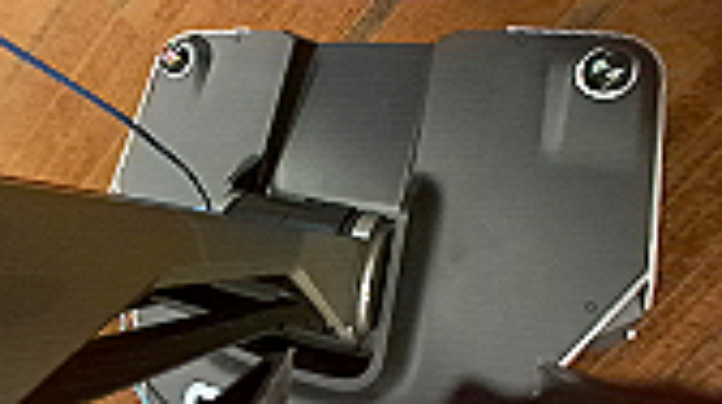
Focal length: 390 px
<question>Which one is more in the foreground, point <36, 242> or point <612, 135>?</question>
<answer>point <36, 242></answer>
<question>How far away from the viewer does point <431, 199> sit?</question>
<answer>40.8 centimetres</answer>
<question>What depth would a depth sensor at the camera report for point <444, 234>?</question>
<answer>39.7 centimetres</answer>
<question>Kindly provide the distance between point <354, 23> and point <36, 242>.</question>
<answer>75.8 centimetres</answer>
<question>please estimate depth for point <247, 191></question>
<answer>47.9 centimetres</answer>
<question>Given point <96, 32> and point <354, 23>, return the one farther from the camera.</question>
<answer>point <96, 32></answer>
